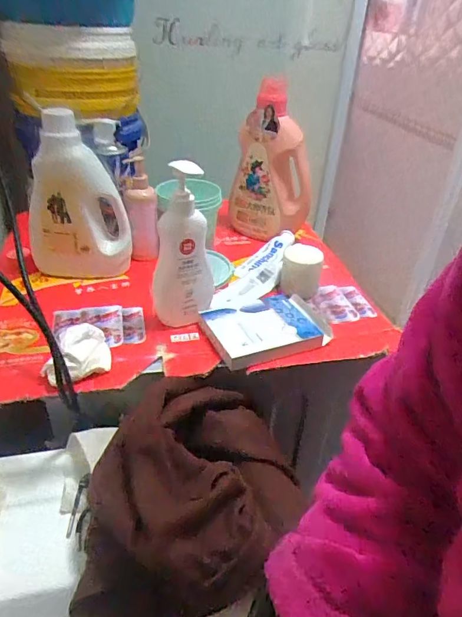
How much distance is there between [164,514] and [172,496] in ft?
0.10

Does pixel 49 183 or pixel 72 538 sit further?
pixel 49 183

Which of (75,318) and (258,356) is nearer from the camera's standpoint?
(258,356)

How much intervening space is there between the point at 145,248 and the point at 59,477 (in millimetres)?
439

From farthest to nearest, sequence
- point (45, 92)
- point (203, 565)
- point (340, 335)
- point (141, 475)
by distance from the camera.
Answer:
point (45, 92), point (340, 335), point (141, 475), point (203, 565)

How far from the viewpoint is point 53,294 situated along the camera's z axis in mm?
748

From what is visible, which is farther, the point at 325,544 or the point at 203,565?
the point at 203,565

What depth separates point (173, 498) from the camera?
453mm

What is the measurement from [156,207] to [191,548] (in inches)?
23.40

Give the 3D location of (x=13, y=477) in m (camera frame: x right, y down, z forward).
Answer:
(-0.267, 0.207, 0.553)

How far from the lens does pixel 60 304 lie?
0.74 meters

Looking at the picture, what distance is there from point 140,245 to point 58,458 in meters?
0.42

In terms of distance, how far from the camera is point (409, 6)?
214.4 centimetres

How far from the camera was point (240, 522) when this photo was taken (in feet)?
1.46

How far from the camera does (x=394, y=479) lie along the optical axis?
10.90 inches

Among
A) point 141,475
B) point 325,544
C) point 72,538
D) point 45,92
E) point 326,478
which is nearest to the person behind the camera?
point 325,544

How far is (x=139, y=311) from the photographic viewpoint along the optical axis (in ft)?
2.38

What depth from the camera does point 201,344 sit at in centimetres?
67.8

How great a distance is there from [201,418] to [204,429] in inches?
0.55

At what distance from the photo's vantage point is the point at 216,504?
45.1cm

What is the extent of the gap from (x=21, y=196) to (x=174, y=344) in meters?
0.57

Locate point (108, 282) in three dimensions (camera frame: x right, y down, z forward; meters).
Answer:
(-0.219, -0.046, 0.803)

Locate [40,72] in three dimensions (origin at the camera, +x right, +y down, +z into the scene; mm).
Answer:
(-395, -490, 935)
